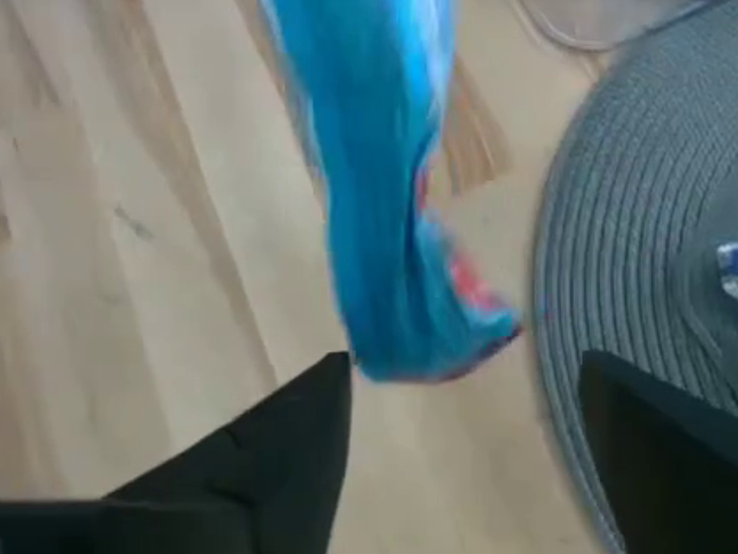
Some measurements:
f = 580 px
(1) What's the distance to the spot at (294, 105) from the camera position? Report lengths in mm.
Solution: The camera sees the spot at (294, 105) at a depth of 276 millimeters.
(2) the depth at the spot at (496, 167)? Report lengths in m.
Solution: The spot at (496, 167) appears at a camera distance of 0.250 meters.
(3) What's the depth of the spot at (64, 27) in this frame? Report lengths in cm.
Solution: Seen from the camera, the spot at (64, 27) lies at a depth of 31.4 centimeters.
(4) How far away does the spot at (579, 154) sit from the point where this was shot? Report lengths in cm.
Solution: The spot at (579, 154) appears at a camera distance of 24.5 centimeters.
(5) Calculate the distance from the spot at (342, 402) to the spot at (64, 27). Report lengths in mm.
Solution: Taking depth into account, the spot at (342, 402) and the spot at (64, 27) are 304 millimeters apart.
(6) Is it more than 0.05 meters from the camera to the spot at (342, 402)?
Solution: Yes.
